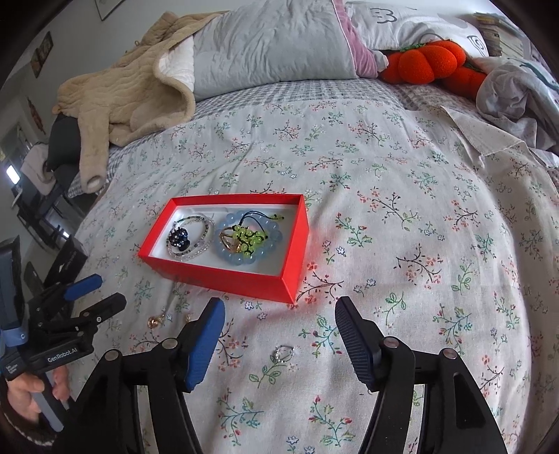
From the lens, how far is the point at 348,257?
0.21 m

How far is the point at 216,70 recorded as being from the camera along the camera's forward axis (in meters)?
0.55

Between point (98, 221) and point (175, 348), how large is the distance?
54.1 centimetres

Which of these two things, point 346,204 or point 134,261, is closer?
point 346,204

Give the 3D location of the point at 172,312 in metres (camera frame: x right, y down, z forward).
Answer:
(-0.130, 0.080, 0.229)

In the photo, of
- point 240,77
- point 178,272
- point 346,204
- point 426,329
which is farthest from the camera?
point 240,77

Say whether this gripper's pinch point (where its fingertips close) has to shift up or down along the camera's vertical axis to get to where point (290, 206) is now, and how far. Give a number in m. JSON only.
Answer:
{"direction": "up", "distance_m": 0.076}

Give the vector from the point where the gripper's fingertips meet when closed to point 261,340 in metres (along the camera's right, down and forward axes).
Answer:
(-0.019, 0.051, 0.057)

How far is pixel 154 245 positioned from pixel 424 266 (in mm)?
305

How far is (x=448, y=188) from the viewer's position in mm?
226

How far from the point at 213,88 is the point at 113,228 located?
594 millimetres

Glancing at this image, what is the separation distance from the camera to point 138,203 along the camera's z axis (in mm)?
380

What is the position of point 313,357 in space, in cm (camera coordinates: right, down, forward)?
(2.9, 9.8, 17.1)

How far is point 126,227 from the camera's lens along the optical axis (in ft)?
1.15

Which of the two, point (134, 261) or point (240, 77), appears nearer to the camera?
point (134, 261)

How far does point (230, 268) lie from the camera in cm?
19.8

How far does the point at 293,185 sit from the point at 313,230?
83 millimetres

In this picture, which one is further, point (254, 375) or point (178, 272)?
point (178, 272)

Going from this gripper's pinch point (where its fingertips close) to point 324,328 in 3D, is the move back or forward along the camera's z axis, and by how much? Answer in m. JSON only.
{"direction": "forward", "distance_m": 0.051}

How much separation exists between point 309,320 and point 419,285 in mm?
114

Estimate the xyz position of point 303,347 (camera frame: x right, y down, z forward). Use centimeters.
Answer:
(2.0, 9.1, 17.7)

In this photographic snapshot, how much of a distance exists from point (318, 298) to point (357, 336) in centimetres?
11.4

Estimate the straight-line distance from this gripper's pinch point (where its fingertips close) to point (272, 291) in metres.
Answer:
0.06

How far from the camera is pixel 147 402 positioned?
0.16m

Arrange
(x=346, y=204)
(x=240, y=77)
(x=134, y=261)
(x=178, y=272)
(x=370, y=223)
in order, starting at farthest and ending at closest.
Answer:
(x=240, y=77)
(x=134, y=261)
(x=346, y=204)
(x=370, y=223)
(x=178, y=272)

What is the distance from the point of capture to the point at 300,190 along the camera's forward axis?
0.28 m

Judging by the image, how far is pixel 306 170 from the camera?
0.30 metres
